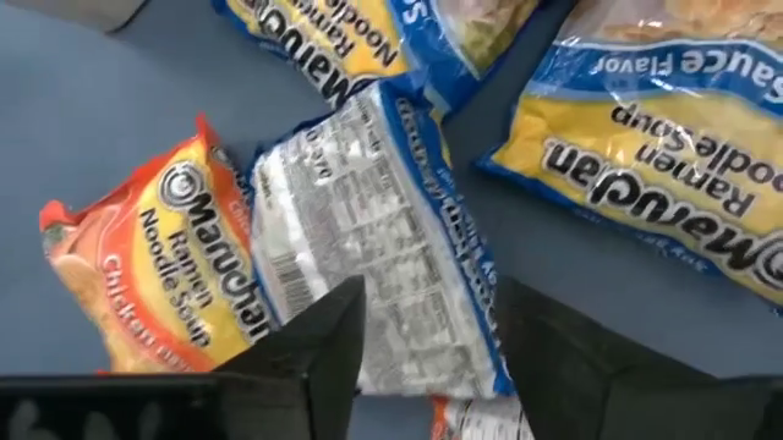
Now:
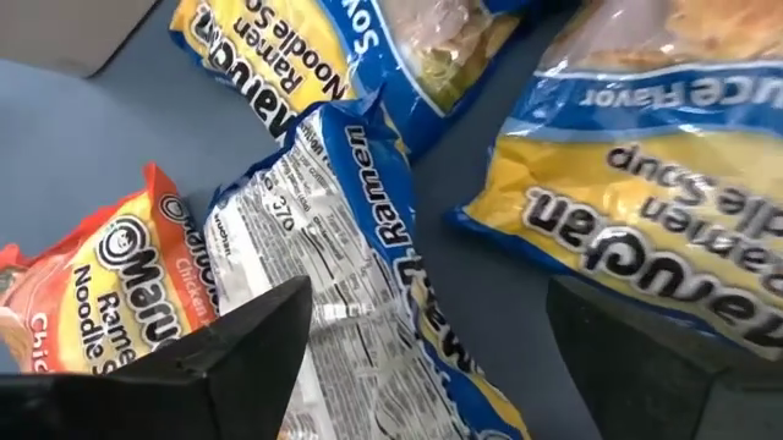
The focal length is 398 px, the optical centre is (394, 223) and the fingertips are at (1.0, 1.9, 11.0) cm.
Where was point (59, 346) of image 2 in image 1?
[136, 281]
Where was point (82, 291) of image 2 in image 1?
[151, 232]
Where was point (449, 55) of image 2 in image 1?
[487, 26]
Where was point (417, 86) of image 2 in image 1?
[459, 52]
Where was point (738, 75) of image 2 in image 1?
[716, 49]
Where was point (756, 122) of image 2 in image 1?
[727, 87]
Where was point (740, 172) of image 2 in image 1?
[713, 125]
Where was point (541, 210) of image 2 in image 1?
[556, 157]
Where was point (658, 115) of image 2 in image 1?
[654, 80]
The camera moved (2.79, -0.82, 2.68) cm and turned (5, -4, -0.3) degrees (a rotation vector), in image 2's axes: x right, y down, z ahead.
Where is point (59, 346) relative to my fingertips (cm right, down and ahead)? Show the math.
In image 1: (136, 281)
Lens distortion: small
With the camera's turn undone = (136, 281) rotated by (-5, 4, 0.3) degrees = (170, 313)
Parallax in x = 170 - 59 = 111 px
Pixels from centre = 170 - 394 = -224 px
Depth = (focal length * move right - pixels from centre * move ahead) / parallax = (398 * 2.79 - (-224) * 2.68) / 111 = (1110.42 - (-600.32)) / 111 = 1710.74 / 111 = 15.4 cm
Right of the camera: about -13.2 cm
Down from the camera: about 4.8 cm
From the fingertips = (right, down, depth) - fingertips = (-13.2, 4.8, 15.4) - (1.0, 1.9, 11.0) = (-14.2, 2.9, 4.4) cm
Would the fingertips close on that exact spot? no
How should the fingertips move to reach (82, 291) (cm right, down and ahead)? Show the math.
In image 1: (151, 232)
Lens distortion: small
With the camera's turn undone = (151, 232) rotated by (-5, 4, 0.3) degrees = (186, 265)
Parallax in x = 186 - 82 = 104 px
Pixels from centre = 186 - 394 = -208 px
Depth = (focal length * move right - pixels from centre * move ahead) / parallax = (398 * 2.79 - (-208) * 2.68) / 104 = (1110.42 - (-557.44)) / 104 = 1667.86 / 104 = 16.0 cm
Right of the camera: about -12.7 cm
Down from the camera: about 2.8 cm
From the fingertips = (right, down, depth) - fingertips = (-12.7, 2.8, 16.0) - (1.0, 1.9, 11.0) = (-13.7, 0.9, 5.0) cm
Would the fingertips close on that exact spot? no
